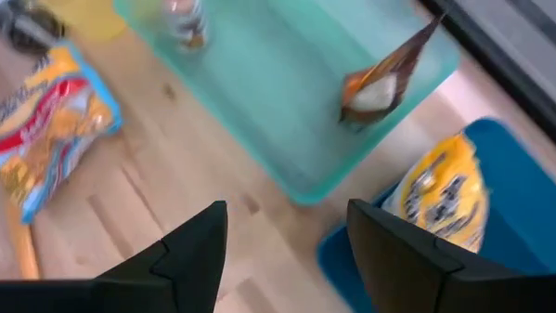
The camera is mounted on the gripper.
[INFO] the ramen packet at pixel (35, 134) depth along approach from the jaw tips: 15 cm
[INFO] the teal bin at pixel (277, 59) depth along approach from the jaw tips: 24 cm
[INFO] the ramen packet at pixel (35, 134) lateral offset relative to the gripper: 21 cm left
[INFO] Up or down in image to aim the fingers at the teal bin at pixel (277, 59): Up
